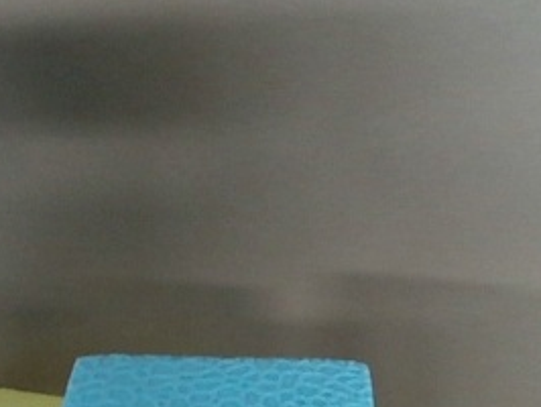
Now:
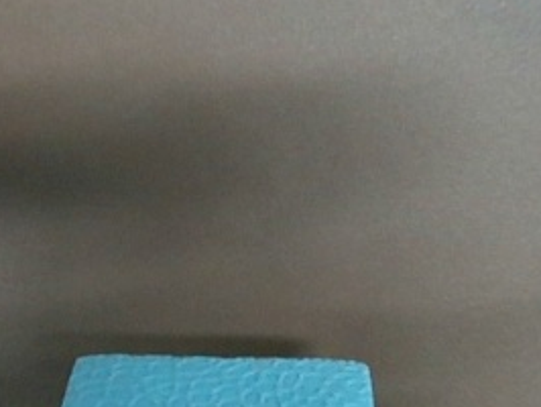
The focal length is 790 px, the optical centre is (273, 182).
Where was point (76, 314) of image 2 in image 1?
out of view
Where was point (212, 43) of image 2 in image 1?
out of view
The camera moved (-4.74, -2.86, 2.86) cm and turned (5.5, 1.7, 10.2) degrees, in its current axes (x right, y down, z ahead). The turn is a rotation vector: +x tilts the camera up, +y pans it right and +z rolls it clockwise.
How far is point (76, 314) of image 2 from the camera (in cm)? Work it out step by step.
Same point in image 1: out of view, so can't triangulate
Estimated depth ≈ 19.4 cm
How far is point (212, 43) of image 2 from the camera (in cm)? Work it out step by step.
Same point in image 1: out of view, so can't triangulate
Estimated depth ≈ 17.5 cm
